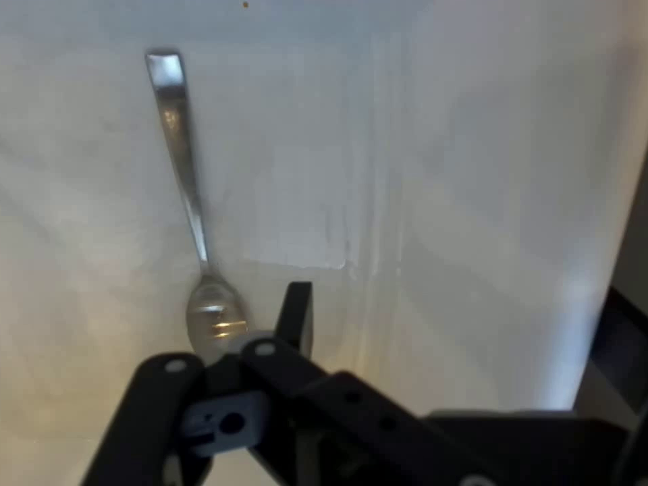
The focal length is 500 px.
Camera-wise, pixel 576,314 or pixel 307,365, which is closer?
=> pixel 307,365
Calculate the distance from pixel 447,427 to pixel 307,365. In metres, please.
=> 0.032
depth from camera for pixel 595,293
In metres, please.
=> 0.143
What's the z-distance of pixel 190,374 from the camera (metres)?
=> 0.104
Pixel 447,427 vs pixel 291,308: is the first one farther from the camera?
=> No.
